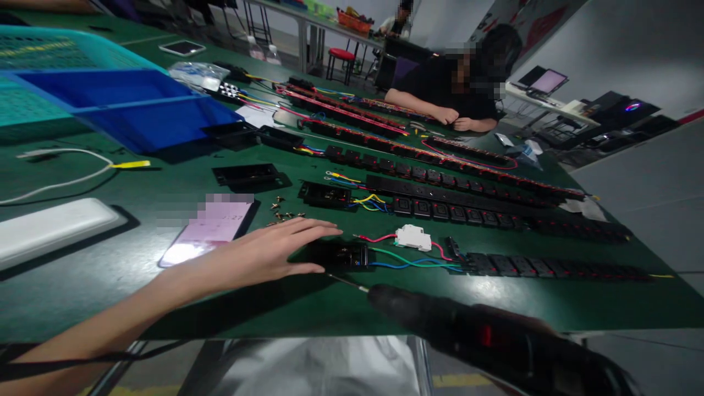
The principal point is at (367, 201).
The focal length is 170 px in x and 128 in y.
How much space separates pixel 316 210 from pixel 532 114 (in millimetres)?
7916

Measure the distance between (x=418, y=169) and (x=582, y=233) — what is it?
62.1 centimetres

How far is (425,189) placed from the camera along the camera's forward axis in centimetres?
48.8

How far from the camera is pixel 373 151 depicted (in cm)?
60.3

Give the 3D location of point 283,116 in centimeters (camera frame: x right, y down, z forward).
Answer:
(-28.3, -38.0, 57.3)

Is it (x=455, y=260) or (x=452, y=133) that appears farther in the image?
(x=452, y=133)

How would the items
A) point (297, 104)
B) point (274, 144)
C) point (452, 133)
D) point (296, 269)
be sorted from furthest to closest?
1. point (452, 133)
2. point (297, 104)
3. point (274, 144)
4. point (296, 269)

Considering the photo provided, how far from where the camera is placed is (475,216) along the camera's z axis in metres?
0.463

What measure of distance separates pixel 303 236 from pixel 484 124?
1.215 metres

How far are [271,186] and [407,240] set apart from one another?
34.2 centimetres

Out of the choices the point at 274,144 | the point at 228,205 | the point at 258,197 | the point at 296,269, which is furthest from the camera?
the point at 274,144

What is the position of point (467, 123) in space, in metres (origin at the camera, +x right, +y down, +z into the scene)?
(0.511, -0.529, 0.867)

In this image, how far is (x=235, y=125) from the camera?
1.519 feet

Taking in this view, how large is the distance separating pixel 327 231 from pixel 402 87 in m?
1.296

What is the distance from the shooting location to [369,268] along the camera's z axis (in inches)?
12.69

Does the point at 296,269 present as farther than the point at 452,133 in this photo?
No

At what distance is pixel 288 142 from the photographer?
0.476 meters

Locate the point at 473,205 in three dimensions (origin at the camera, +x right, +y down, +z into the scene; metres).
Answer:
(0.304, 0.014, 0.491)

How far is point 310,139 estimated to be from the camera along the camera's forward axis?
56.3 cm

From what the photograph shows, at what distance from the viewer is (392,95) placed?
2.736ft

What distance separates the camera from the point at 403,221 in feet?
1.399

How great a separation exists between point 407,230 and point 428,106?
2.727 feet

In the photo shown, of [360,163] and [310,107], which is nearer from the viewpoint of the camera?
[360,163]
